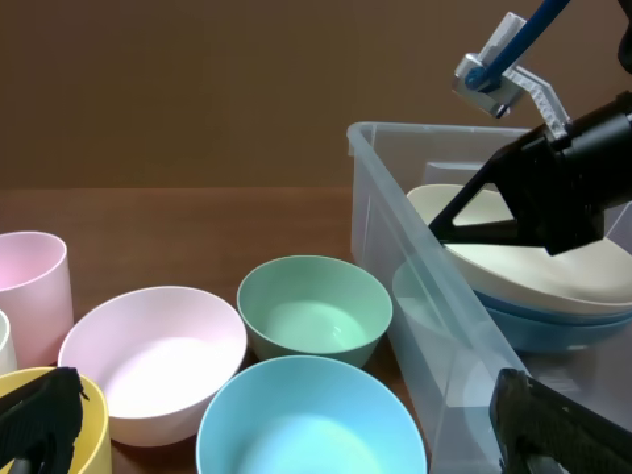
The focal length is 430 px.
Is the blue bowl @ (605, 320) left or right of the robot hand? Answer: Right.
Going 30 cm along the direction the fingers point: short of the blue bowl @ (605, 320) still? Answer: No.
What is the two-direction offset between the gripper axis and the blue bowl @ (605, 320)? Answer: Right 21.7 cm and down 10.6 cm.
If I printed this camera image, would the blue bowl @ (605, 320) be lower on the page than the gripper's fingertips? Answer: No.
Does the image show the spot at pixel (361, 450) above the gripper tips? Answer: No.
